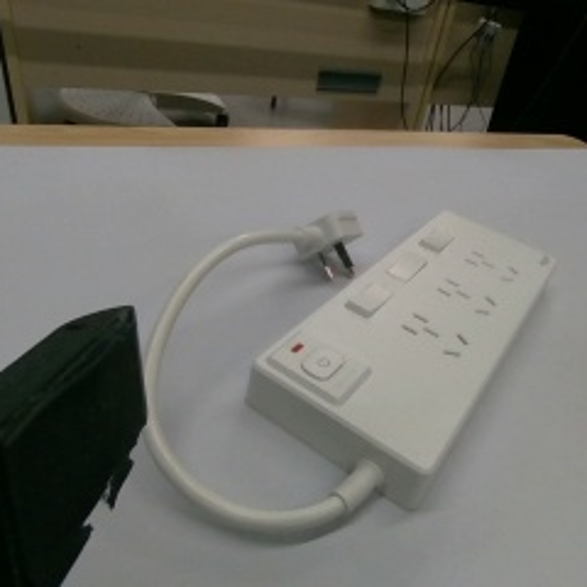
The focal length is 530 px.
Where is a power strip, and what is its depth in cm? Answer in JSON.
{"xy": [368, 382], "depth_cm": 22.7}
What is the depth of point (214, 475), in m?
0.21
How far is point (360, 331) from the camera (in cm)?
25.3
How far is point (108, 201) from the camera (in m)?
0.35
